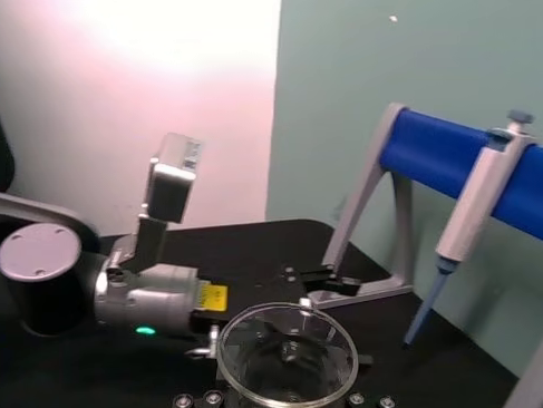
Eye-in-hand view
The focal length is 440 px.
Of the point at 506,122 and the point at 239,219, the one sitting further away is the point at 239,219.
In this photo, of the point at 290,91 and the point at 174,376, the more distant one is the point at 290,91.
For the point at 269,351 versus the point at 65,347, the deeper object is the point at 65,347.
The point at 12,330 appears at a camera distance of 0.493 meters.
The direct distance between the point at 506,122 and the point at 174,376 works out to 0.456 meters.
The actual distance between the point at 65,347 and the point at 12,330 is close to 0.074 meters.
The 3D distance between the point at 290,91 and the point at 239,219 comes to 0.358 meters.
